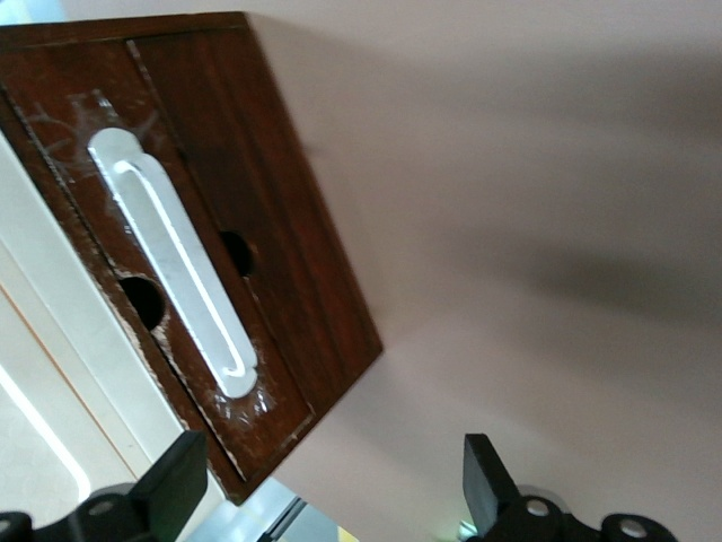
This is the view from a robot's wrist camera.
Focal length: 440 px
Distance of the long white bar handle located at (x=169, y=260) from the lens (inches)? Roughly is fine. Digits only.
12

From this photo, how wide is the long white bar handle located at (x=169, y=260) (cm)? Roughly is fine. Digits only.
4

